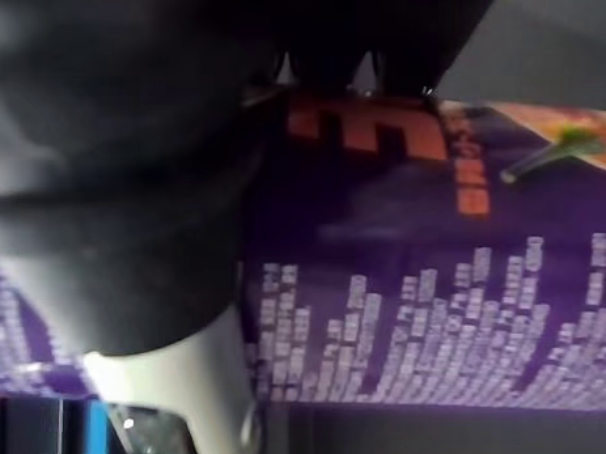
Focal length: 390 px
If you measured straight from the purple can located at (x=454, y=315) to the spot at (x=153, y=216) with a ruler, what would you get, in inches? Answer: Best guess: 2.3 inches.
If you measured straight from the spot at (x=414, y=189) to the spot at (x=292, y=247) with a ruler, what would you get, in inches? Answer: Best guess: 1.0 inches.
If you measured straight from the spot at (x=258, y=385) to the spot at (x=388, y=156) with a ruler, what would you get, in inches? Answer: Best guess: 2.1 inches.
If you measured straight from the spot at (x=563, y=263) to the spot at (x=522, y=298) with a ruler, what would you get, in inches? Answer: Best guess: 0.4 inches.
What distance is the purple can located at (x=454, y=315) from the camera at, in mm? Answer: Its depth is about 78 millimetres.
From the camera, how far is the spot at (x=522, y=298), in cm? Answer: It's 7.8 centimetres away.
